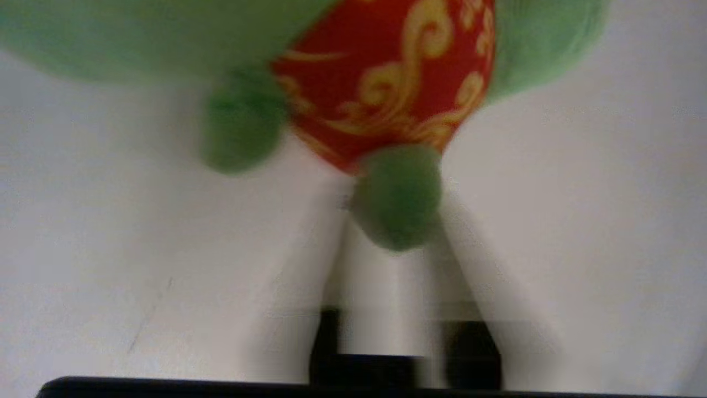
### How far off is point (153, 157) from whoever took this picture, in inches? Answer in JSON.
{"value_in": 6.0}

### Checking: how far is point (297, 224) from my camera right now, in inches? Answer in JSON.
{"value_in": 7.5}

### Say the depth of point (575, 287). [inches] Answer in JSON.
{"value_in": 13.2}

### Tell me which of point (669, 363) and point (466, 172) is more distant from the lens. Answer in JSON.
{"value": "point (669, 363)"}

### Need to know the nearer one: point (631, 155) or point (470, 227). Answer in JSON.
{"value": "point (470, 227)"}

